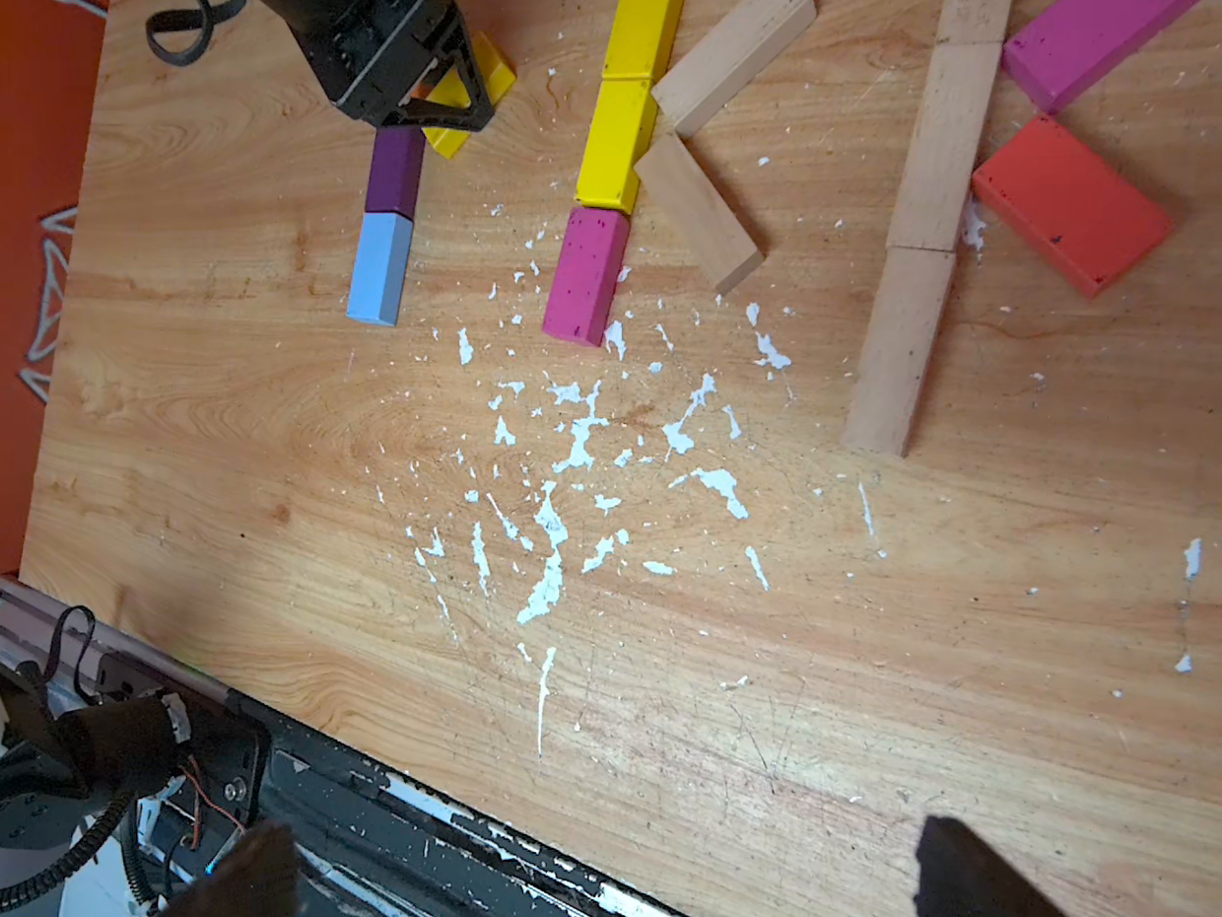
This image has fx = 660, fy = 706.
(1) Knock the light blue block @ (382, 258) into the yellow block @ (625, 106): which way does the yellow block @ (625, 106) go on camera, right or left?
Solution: right
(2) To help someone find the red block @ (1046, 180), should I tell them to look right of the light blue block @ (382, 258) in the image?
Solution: yes
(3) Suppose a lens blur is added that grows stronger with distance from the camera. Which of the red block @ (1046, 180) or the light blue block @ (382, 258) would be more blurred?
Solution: the light blue block
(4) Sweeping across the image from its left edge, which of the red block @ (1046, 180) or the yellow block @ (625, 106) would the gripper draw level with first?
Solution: the yellow block
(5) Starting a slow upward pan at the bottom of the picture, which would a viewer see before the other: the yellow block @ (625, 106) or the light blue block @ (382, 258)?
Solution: the light blue block
